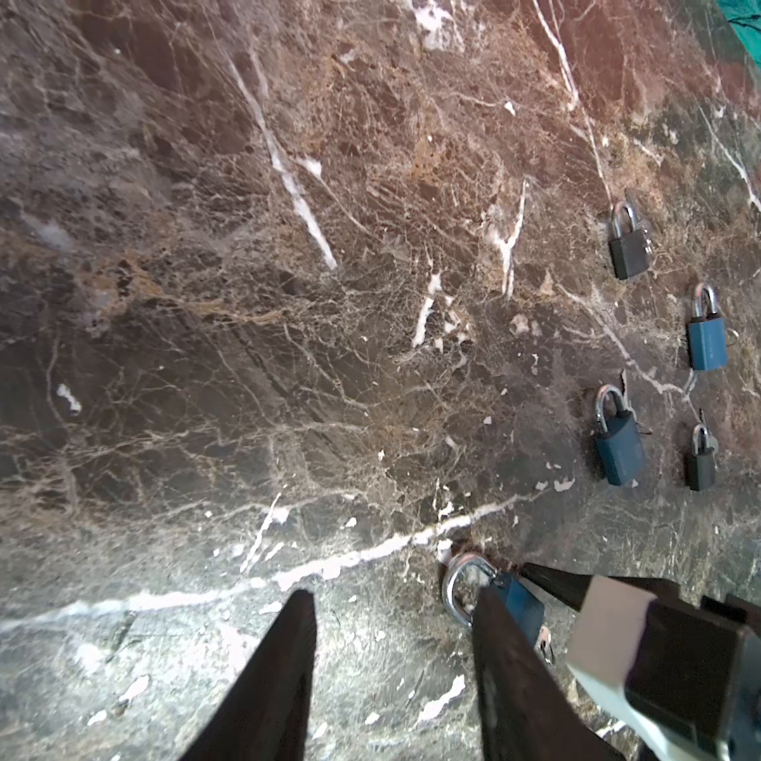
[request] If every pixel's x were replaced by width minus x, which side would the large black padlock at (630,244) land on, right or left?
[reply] left
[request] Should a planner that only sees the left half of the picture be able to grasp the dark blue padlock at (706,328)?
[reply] no
